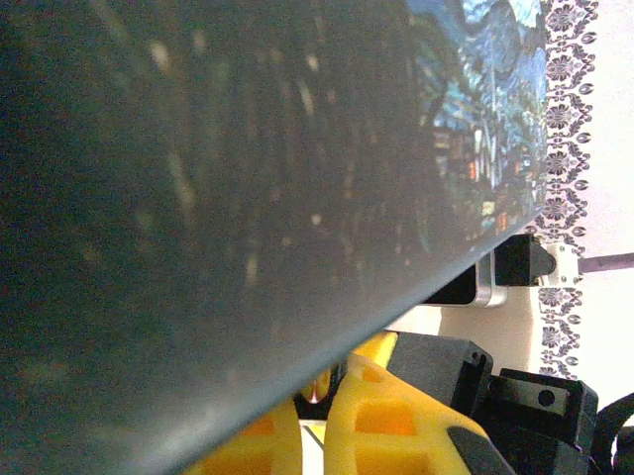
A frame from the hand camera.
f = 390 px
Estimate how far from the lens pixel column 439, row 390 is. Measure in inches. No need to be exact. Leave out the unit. 5
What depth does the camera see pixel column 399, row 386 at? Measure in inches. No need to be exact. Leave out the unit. 3
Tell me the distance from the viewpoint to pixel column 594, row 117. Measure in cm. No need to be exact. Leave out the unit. 48
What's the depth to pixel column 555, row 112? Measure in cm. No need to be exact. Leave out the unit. 50
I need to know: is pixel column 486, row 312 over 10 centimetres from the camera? Yep
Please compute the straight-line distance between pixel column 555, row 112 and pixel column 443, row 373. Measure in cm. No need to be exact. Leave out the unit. 50
